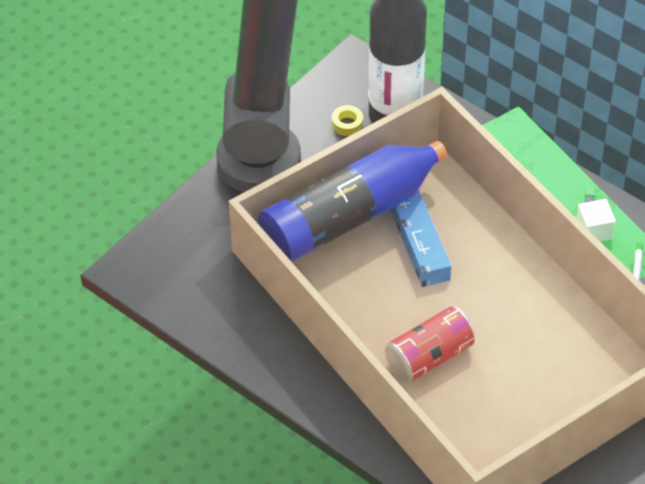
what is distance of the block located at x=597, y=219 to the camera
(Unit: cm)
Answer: Around 302cm.
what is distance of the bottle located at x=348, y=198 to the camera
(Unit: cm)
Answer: Around 295cm.
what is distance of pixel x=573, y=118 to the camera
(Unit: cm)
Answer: Around 356cm.
